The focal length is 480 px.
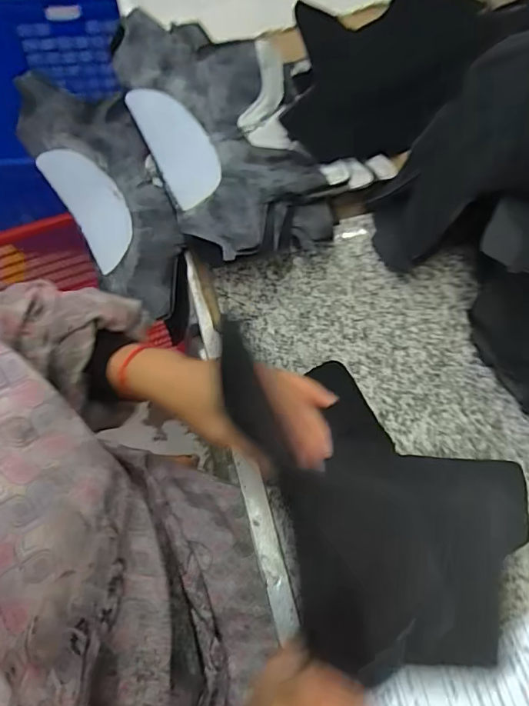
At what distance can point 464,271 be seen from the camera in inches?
19.31

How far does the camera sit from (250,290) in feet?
1.580

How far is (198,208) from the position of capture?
0.495 meters

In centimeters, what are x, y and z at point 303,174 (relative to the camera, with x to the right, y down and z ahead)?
(4.3, -19.6, 52.9)

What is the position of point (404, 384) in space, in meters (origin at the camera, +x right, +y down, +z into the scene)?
(0.128, 0.028, 0.439)

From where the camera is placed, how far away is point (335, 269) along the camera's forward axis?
498 millimetres

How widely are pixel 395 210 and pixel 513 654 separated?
15.97 inches

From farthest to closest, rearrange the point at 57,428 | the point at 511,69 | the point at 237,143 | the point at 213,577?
1. the point at 237,143
2. the point at 213,577
3. the point at 511,69
4. the point at 57,428

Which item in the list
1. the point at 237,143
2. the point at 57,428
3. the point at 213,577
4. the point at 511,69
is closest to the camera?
the point at 57,428

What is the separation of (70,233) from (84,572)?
1092 millimetres

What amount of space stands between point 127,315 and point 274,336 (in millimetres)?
138

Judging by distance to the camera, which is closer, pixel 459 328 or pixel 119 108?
pixel 459 328

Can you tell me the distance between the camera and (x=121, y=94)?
57.4 centimetres

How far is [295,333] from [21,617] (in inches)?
12.11

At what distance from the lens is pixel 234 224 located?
1.554 ft

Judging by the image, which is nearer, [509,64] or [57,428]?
[57,428]

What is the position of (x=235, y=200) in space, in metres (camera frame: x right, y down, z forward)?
(-0.030, -0.157, 0.496)

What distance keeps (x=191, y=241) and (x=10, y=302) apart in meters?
0.212

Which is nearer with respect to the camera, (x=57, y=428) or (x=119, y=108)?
(x=57, y=428)

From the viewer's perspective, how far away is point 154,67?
566mm

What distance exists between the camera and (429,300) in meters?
0.477

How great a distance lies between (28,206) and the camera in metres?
1.183

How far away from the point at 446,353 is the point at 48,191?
1.074m
